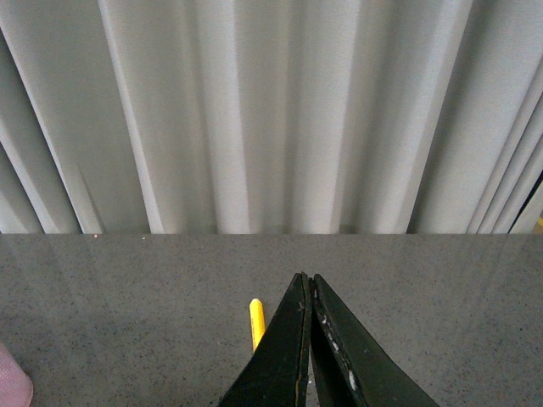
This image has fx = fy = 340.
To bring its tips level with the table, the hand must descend 26.8 centimeters.
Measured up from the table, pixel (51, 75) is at 26.0 centimeters.
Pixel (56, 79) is 25.4 centimeters above the table.
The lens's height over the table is 33.9 centimeters.
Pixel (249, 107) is 21.5 centimeters above the table.
